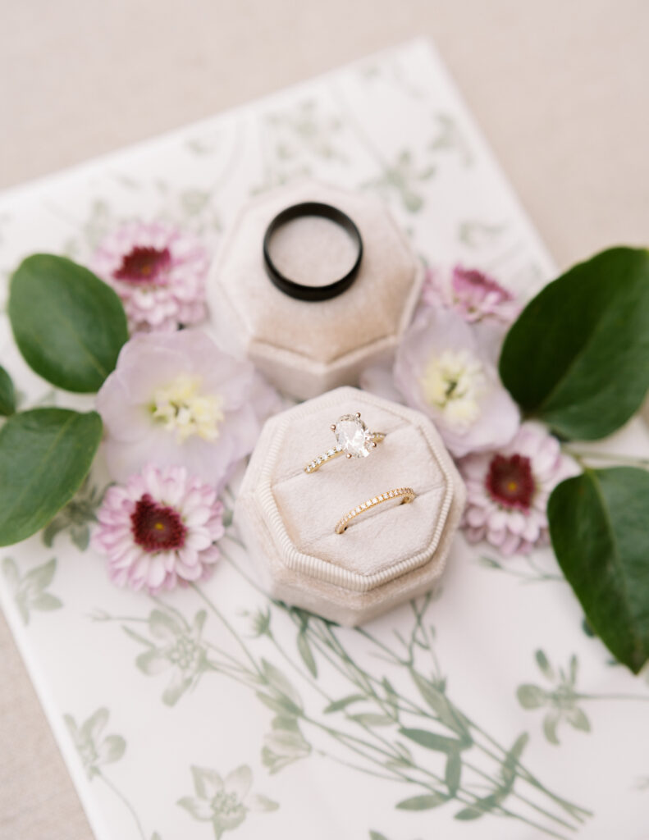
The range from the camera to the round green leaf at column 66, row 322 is 9.3 inches.
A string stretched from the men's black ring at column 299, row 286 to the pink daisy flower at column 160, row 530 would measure 2.4 inches.
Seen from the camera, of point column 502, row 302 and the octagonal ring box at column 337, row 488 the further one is point column 502, row 302.
